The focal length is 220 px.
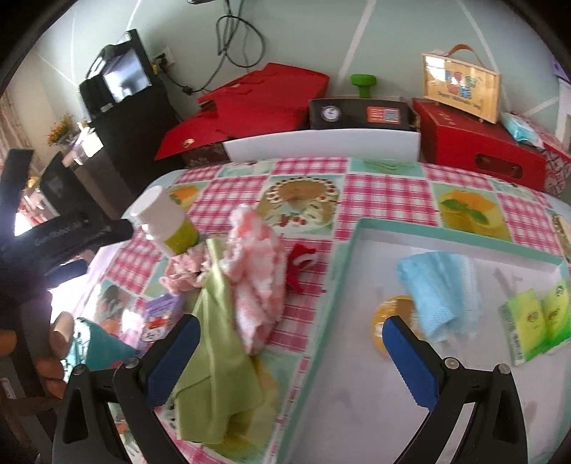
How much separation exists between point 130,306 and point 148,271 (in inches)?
2.42

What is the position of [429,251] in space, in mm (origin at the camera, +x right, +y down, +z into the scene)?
(142, 0, 191)

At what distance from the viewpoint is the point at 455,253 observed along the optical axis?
16.1 centimetres

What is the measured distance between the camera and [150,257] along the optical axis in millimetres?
298

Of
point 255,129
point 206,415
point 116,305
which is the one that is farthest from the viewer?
point 255,129

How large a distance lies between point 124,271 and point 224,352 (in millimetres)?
267

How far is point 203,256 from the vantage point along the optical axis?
235mm

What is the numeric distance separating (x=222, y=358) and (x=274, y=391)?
5.0 cm

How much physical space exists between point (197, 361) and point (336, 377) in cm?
11.1

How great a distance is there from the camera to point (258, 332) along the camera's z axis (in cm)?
16.2

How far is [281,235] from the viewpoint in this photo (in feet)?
0.848

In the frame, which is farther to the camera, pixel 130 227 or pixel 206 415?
pixel 130 227

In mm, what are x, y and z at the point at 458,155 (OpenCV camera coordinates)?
(326, -185, 298)

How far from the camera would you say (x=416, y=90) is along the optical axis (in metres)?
0.414

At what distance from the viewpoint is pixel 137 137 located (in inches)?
20.08

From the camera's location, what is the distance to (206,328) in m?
0.164
